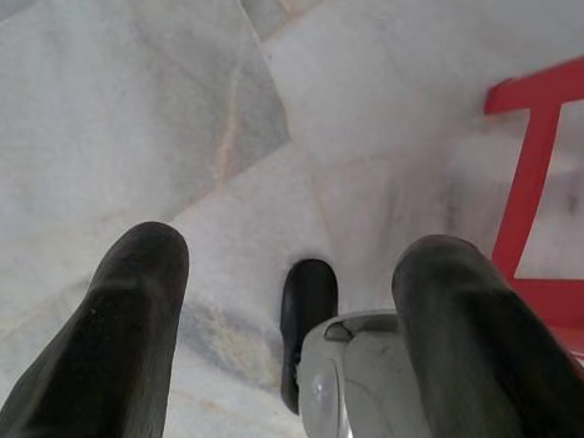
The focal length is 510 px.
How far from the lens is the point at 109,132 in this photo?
0.627 m

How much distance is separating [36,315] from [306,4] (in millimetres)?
525

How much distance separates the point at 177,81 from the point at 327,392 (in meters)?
0.478

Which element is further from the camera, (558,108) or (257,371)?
(257,371)

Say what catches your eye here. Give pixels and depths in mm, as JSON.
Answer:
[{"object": "red stool leg", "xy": [532, 176], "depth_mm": 558}]

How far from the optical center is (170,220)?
2.071 ft

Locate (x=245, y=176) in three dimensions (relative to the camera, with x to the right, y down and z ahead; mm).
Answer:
(-61, -53, 644)

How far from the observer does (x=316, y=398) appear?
296 mm

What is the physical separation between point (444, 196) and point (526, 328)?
62.5 cm

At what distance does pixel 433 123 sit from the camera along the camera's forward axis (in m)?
0.674

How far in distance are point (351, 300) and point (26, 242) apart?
0.419 meters

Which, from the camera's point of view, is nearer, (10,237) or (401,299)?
(401,299)

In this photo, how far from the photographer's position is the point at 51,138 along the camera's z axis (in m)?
0.620

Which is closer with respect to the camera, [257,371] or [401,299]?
[401,299]

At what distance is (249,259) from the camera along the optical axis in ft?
2.104

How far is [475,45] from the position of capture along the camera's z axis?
2.249ft

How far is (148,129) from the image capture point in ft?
2.075

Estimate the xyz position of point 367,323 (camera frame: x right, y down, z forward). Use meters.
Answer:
(0.047, 0.066, 0.322)
